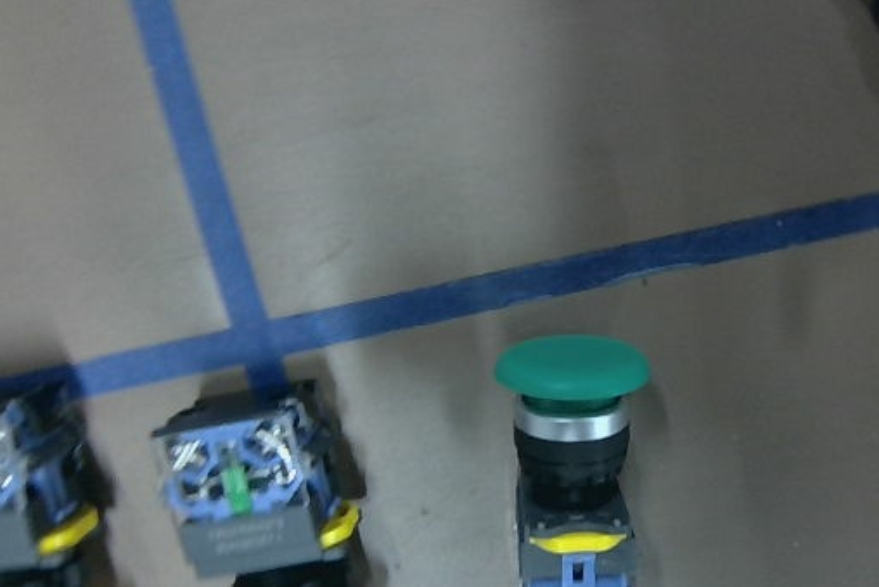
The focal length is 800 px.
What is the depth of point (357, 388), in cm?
22.0
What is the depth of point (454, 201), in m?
0.209
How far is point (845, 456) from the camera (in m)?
0.234
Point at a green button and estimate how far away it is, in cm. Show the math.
Position in the image: (570, 367)
Edge pixels: (498, 359), (647, 378)
Size in the image = sqrt((647 - 498)^2 + (378 - 359)^2) = 150 px
True size: about 3.7 cm
Distance from the camera = focal length * true size / size in the image = 800 * 3.7 / 150 = 19.7 cm
